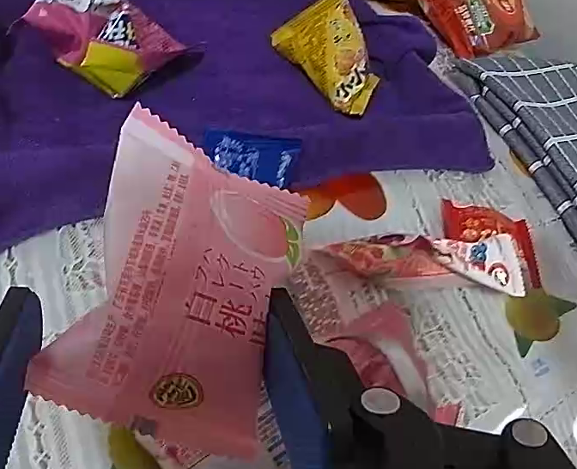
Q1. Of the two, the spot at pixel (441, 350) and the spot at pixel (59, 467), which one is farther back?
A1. the spot at pixel (441, 350)

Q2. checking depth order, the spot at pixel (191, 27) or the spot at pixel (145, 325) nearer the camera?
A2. the spot at pixel (145, 325)

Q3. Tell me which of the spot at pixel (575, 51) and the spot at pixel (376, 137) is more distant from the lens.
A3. the spot at pixel (575, 51)

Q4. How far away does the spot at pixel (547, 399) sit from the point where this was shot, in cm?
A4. around 28.3 centimeters

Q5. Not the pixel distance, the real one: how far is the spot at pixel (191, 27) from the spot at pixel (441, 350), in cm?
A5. around 28.3 centimeters

